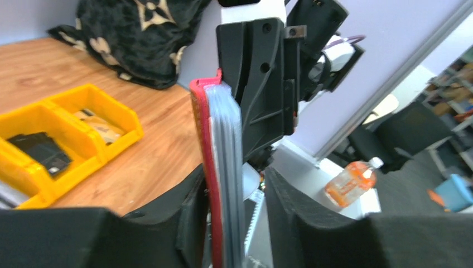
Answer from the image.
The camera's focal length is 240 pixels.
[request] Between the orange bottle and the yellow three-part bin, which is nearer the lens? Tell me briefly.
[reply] The yellow three-part bin is nearer.
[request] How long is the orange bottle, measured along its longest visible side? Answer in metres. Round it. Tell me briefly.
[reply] It comes to about 0.21m.
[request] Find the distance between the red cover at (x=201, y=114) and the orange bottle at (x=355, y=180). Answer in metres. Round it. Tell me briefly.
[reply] ~0.76m
